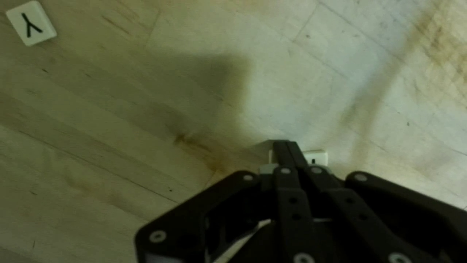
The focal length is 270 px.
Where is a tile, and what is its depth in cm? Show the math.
Position in the image: (26, 15)
Edges: (16, 32), (46, 15)
Size in the image = sqrt((46 - 16)**2 + (32 - 15)**2) = 34 px
Actual size ~ 1.9 cm
Depth = focal length * actual size / size in the image = 270 * 1.9 / 34 = 15.1 cm
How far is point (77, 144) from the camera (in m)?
0.179
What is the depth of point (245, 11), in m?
0.141
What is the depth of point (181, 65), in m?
0.154
